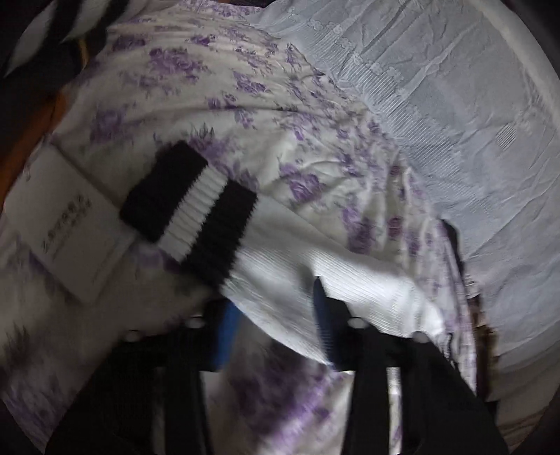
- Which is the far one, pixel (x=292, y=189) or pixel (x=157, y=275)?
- That's pixel (x=292, y=189).
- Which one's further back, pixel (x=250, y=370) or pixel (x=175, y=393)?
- Pixel (x=250, y=370) is deeper.
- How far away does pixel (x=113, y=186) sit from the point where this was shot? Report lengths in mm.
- Estimated at 87 mm.
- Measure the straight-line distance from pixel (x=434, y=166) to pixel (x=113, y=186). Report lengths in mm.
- They're about 659 mm apart.
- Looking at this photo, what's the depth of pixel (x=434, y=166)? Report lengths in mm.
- Looks like 461 mm.
